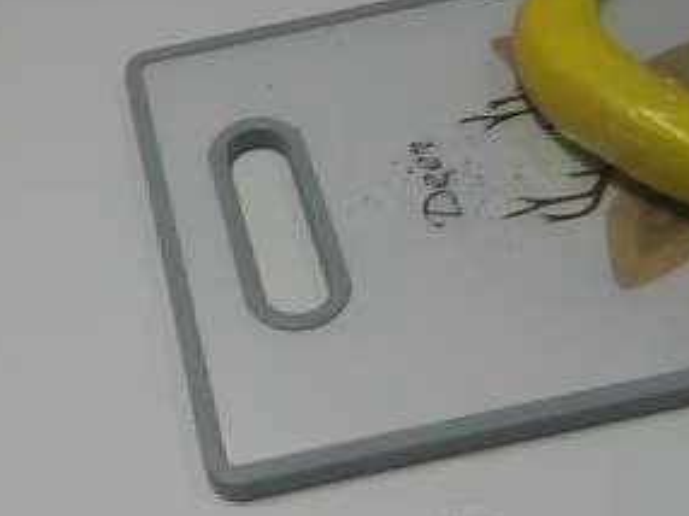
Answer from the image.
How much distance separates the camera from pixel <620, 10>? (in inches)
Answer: Approx. 21.4 inches.
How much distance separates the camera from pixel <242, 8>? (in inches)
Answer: Approx. 22.1 inches.
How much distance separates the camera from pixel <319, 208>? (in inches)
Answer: Approx. 18.6 inches.
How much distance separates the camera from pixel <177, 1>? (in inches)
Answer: Approx. 22.3 inches.
